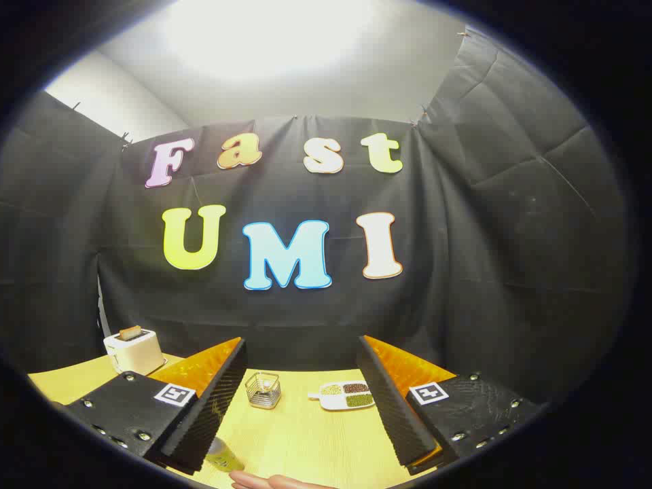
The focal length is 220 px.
Q1. how far apart the white toaster at (134, 350) and the white divided dish at (345, 396)
A rough figure will do. Spell it out.
A1. Sixty-six centimetres

Q2. point (125, 253) vs the white toaster at (134, 350), which is further away
A2. Point (125, 253)

Q3. Give the depth of point (273, 163) relative to the camera. A rough figure will do. Spell it out.
A3. Ninety-five centimetres

Q4. How far off is the white divided dish at (345, 396) from whoever took this picture? A rough figure will do. Spell it out.
A4. Forty-eight centimetres

Q5. Which of point (121, 337) or point (145, 212) is the shorter distance from the camera?
A5. Point (121, 337)

